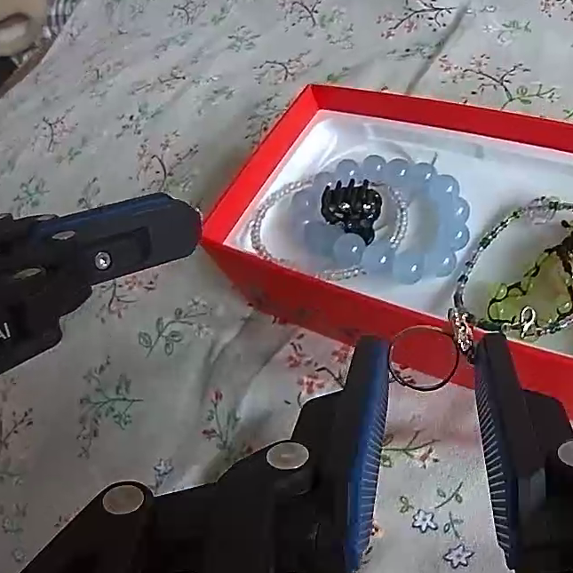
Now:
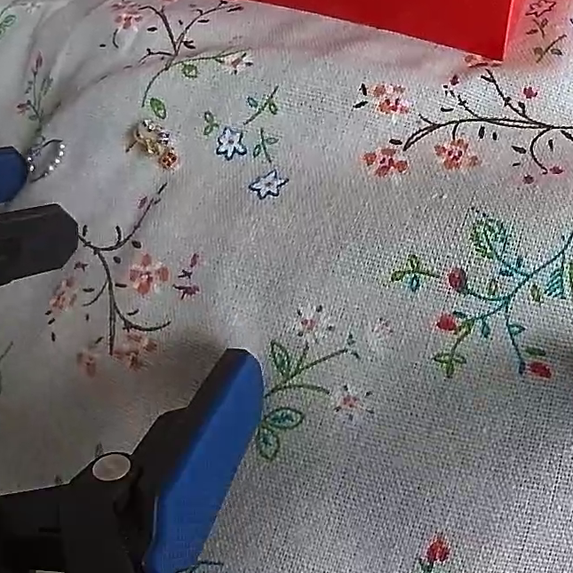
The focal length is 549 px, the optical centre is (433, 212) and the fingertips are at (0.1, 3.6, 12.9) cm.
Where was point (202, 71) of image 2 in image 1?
[395, 462]
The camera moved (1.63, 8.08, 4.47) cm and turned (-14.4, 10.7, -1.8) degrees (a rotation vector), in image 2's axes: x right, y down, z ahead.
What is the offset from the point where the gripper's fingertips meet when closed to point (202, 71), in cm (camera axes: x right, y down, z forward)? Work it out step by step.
Match in image 1: (395, 462)
Lens distortion: too large to triangulate
Depth ~ 14.5 cm
Right of the camera ~ -6.7 cm
Down from the camera ~ -4.1 cm
From the fingertips = (right, down, depth) - fingertips = (-6.7, -4.1, 14.5) - (0.1, 3.6, 12.9) = (-6.8, -7.7, 1.6) cm
Would the fingertips close on that exact spot? no
